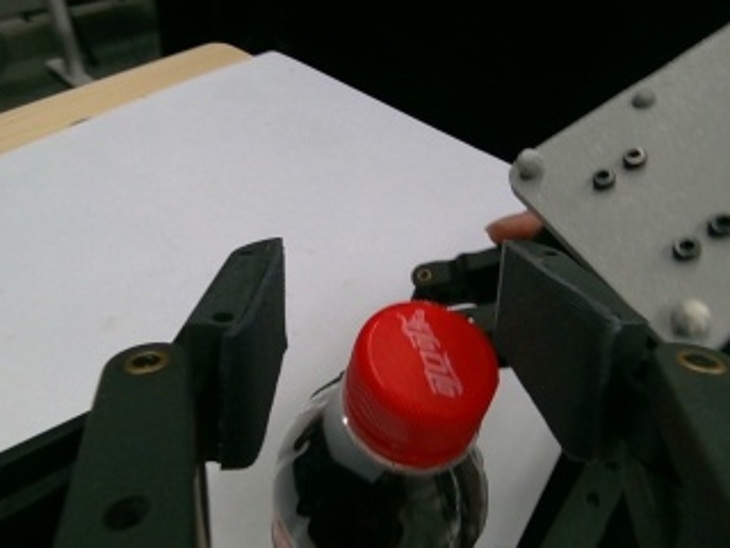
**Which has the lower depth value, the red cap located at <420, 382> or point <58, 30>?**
The red cap located at <420, 382> is closest.

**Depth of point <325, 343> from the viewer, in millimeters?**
Approximately 342 millimeters.

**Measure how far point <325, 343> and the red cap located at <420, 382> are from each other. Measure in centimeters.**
~24.7 centimeters

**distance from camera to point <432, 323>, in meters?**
I'd estimate 0.111 meters.

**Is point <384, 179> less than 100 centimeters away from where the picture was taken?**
Yes.

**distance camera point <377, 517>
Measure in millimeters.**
It's 115 millimeters away.

